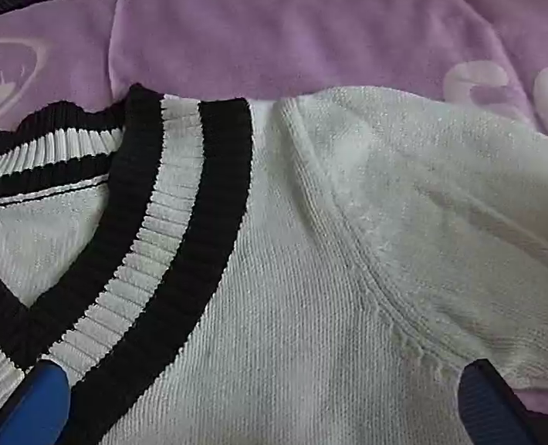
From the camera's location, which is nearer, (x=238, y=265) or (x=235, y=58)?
(x=238, y=265)

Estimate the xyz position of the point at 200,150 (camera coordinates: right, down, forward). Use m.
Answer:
(-0.036, -0.036, 0.232)

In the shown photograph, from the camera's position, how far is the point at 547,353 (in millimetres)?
157

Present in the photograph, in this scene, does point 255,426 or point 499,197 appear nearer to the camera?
point 255,426

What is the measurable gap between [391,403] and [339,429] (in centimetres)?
2.0

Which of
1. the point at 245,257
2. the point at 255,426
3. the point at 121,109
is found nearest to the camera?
the point at 255,426

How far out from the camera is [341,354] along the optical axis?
6.51 inches

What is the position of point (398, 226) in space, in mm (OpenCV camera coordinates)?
(54, 2, 200)

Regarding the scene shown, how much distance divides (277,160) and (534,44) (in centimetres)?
17.7

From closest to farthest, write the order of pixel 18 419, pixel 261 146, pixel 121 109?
1. pixel 18 419
2. pixel 261 146
3. pixel 121 109

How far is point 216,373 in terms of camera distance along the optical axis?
16.3cm

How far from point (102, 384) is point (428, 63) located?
231mm

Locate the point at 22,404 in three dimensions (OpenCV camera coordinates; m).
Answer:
(-0.052, 0.038, 0.084)

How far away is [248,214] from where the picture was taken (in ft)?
0.681

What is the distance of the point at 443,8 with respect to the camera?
263mm

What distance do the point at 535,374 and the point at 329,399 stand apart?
0.259 feet

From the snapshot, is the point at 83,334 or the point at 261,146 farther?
the point at 261,146

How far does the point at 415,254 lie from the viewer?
18.9 centimetres

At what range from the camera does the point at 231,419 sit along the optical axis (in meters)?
0.152

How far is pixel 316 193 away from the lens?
0.683 ft

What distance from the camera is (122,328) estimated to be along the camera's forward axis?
178mm

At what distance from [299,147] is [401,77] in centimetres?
7.8

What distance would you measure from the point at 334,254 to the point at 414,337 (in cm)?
4.7
